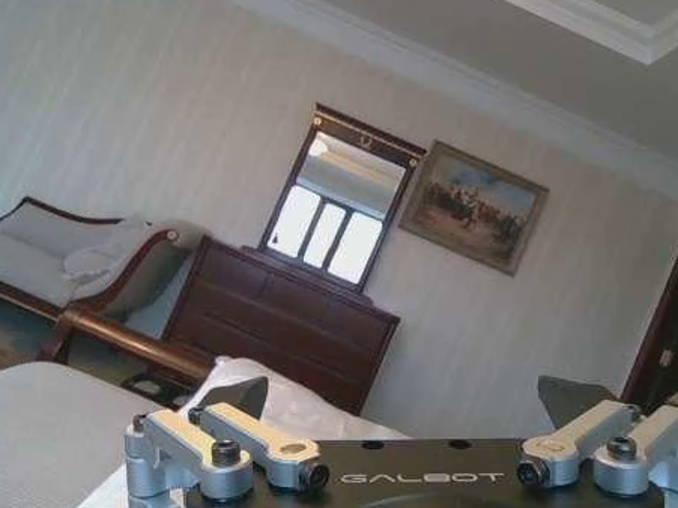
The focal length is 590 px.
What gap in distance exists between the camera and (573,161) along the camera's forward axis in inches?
147.83

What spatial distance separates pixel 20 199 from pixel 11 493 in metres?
3.174

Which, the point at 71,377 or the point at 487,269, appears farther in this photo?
the point at 487,269

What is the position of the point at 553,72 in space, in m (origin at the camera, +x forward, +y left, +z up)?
(3.283, -1.218, 1.025)

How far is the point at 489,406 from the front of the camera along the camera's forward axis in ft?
12.150

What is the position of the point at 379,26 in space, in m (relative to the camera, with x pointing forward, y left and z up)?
(3.636, -0.254, 1.401)

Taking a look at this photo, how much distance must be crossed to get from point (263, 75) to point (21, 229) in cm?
171.2

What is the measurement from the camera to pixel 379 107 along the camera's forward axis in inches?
148.07

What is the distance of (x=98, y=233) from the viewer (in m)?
3.564

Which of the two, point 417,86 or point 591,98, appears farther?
point 417,86

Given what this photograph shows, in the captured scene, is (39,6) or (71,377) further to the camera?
(39,6)

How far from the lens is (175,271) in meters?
3.552

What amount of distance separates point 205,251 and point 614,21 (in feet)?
7.771

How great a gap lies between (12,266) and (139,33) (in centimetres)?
167.9

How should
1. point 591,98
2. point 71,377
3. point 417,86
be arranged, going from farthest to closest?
point 417,86 → point 591,98 → point 71,377

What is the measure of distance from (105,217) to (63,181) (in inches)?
13.40

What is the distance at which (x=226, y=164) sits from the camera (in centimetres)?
374.7

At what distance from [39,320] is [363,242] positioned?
6.343 feet

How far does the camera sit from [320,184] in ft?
12.229

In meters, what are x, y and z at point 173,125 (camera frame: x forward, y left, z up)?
(3.754, 1.023, 0.800)

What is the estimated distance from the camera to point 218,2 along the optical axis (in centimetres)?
377.6

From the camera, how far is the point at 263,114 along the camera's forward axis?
3758mm

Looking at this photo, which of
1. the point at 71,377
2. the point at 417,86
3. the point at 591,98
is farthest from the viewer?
the point at 417,86
